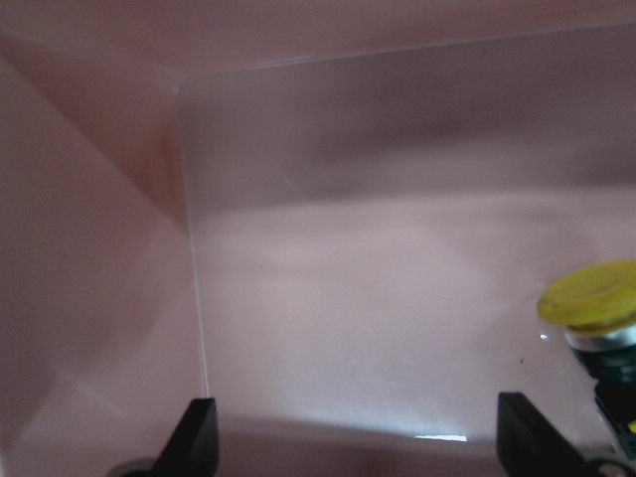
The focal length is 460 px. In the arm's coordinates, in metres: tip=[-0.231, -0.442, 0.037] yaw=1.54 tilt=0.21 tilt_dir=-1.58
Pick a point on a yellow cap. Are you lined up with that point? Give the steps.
Yellow cap: pixel (592, 302)
Going straight down, the gripper lands at: (367, 366)
Gap right in the image ~ 0.074 m
Gap up in the image ~ 0.039 m
Image right, in the arm's axes = (cos(yaw), sin(yaw)) = (cos(1.54), sin(1.54)) = (0.031, 1.000)
Image up, in the arm's axes = (-sin(yaw), cos(yaw)) = (-1.000, 0.031)
Move = gap right * image right + gap up * image up = 0.074 * (0.031, 1.000) + 0.039 * (-1.000, 0.031) = (-0.037, 0.075) m
Goal = tip + move = (-0.231, -0.442) + (-0.037, 0.075) = (-0.268, -0.367) m
Distance to move = sqrt((-0.037)**2 + 0.075**2) = 0.084 m
Lined up (within 0.02 m)? 0.084 >= 0.02, so no
